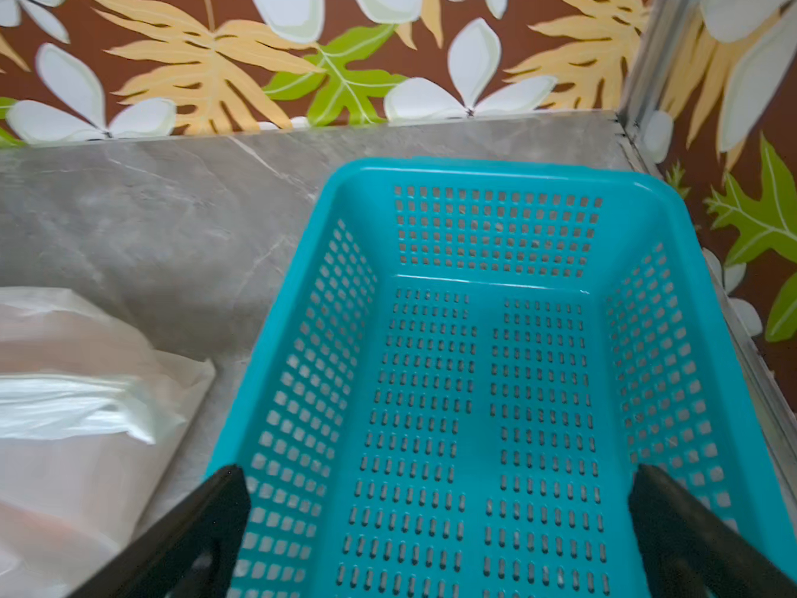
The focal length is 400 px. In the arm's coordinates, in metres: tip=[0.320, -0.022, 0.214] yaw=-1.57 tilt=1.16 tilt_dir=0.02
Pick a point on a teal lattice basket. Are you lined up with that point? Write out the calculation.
Teal lattice basket: pixel (493, 351)
Going straight down, the gripper lands at: (454, 568)
Offset right in the image ≈ 0.035 m
Offset up in the image ≈ 0.138 m
Image right, in the arm's axes = (cos(yaw), sin(yaw)) = (cos(-1.57), sin(-1.57)) = (0.001, -1.000)
Image up, in the arm's axes = (-sin(yaw), cos(yaw)) = (1.000, 0.001)
Move = offset right × image right + offset up × image up = 0.035 × (0.001, -1.000) + 0.138 × (1.000, 0.001) = (0.138, -0.035) m
New position = tip + move = (0.320, -0.022) + (0.138, -0.035) = (0.458, -0.057) m
Distance to move = √(0.138² + (-0.035)²) = 0.142 m
Lined up (within 0.02 m)? 0.142 ≥ 0.02, so no
